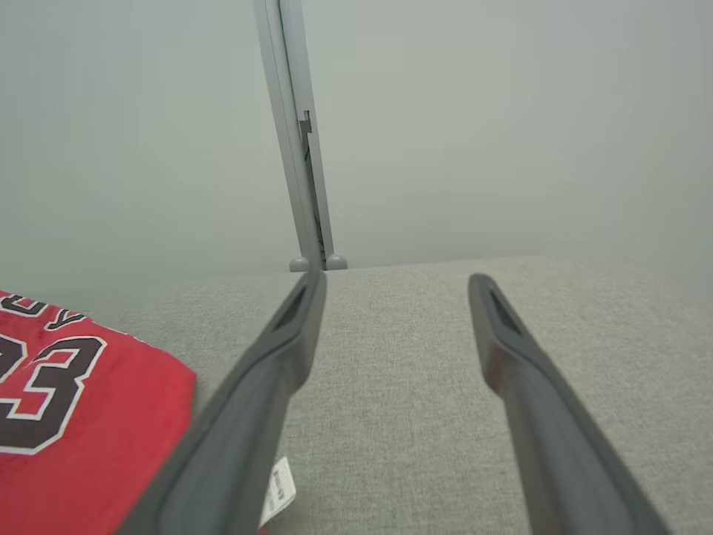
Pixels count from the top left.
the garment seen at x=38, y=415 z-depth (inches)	8.4
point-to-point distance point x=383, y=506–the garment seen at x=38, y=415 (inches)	7.6
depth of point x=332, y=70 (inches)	22.1
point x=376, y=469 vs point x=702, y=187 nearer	point x=376, y=469
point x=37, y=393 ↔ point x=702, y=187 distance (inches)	36.2
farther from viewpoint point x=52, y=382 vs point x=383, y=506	point x=52, y=382
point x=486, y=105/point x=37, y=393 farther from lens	point x=486, y=105
